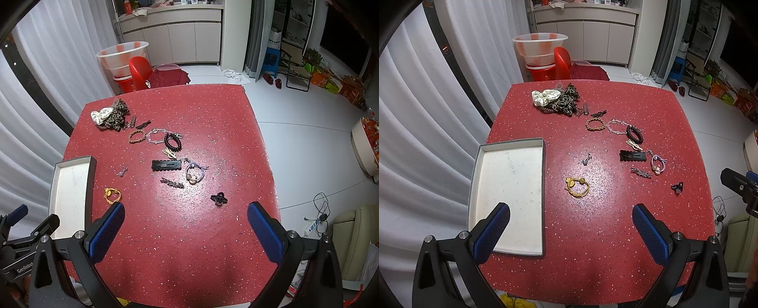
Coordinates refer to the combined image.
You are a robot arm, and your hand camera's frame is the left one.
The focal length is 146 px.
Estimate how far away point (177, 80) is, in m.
0.955
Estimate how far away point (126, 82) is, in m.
1.108
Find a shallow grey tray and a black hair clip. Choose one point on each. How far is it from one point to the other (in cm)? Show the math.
Shallow grey tray: at (91, 185), depth ≈ 37.4 cm
Black hair clip: at (166, 164), depth ≈ 38.8 cm
Gap across the image ≈ 24.4 cm
Depth gap = 38.8 - 37.4 = 1.4 cm
Straight-line distance = sqrt(gap across the image^2 + depth gap^2) = sqrt(24.4^2 + 1.4^2) = 24.4 cm
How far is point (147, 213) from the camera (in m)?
0.342
